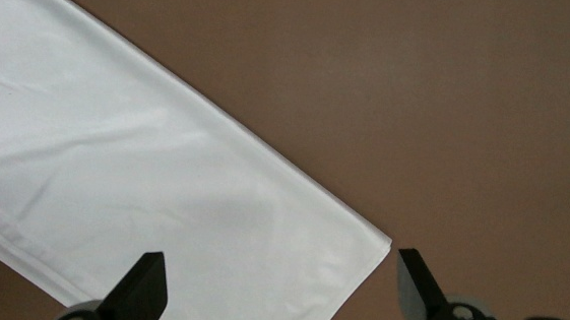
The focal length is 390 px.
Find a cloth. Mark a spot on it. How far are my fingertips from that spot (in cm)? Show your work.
Where the fingertips would meet: pixel (283, 255), depth ≈ 16.4 cm
Cloth: pixel (111, 164), depth ≈ 57.4 cm
Forward = object depth - fingertip depth = 57.4 - 16.4 = 41.0 cm
Right of the fingertips ≈ -28.0 cm
Down from the fingertips ≈ 1.6 cm
Straight-line distance = sqrt(forward^2 + right^2 + down^2) = sqrt(41.0^2 + (-28.0)^2 + 1.6^2) = 49.7 cm
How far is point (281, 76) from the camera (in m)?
0.575
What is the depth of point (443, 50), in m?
0.576
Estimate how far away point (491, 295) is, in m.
0.579
